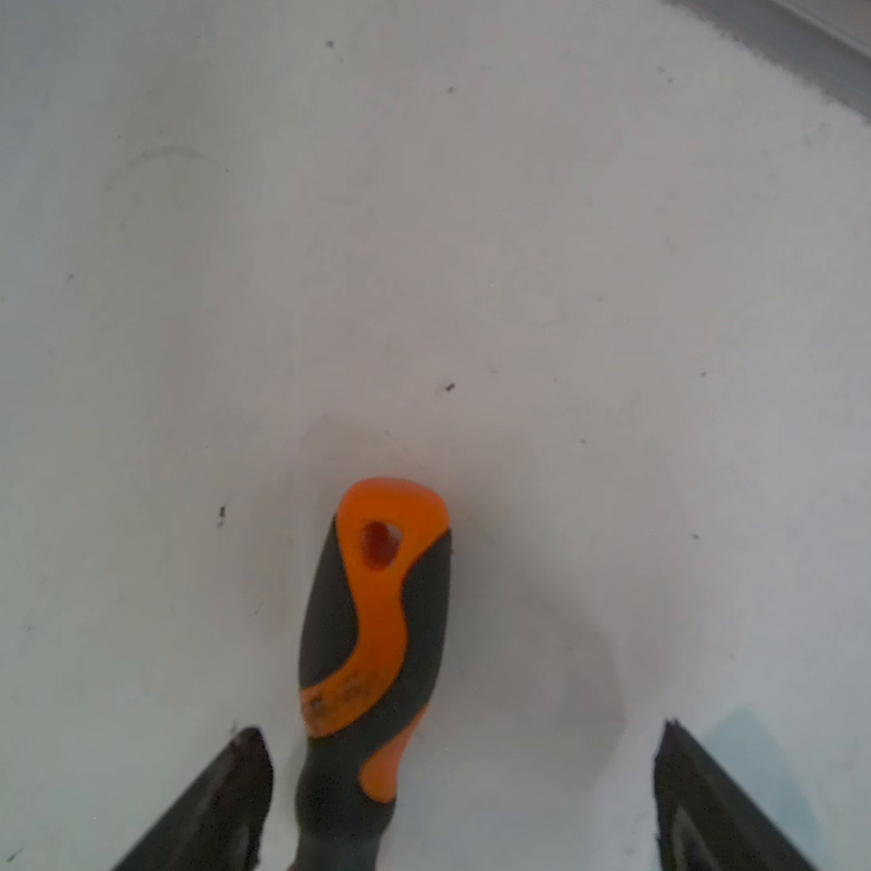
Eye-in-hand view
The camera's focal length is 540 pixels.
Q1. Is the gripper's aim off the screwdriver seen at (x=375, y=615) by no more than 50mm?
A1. Yes

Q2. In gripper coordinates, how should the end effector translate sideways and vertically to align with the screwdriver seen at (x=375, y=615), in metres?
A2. Left 0.013m / up 0.023m

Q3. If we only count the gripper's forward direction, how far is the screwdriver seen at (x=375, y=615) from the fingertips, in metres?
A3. 0.007m

